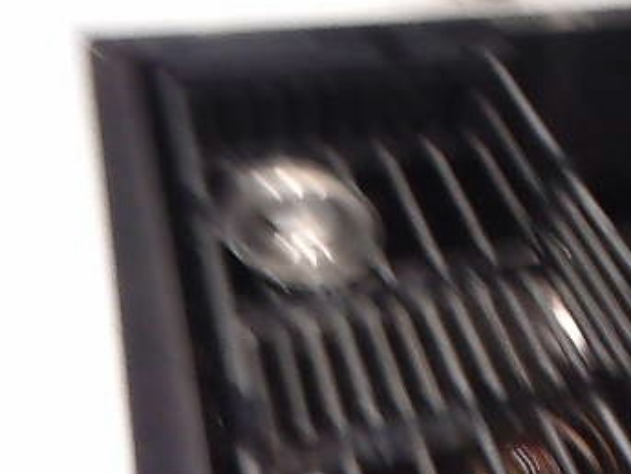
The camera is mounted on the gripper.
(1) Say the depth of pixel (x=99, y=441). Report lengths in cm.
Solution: Somewhere near 29.9 centimeters.
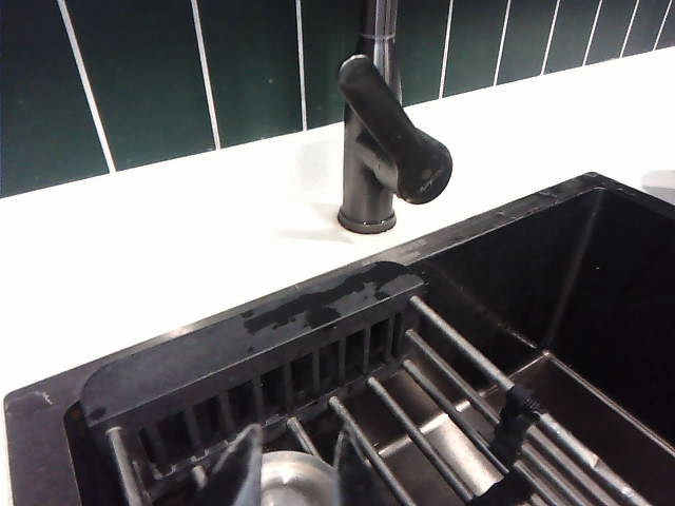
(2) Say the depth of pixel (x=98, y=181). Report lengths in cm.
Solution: Somewhere near 33.5 centimeters.
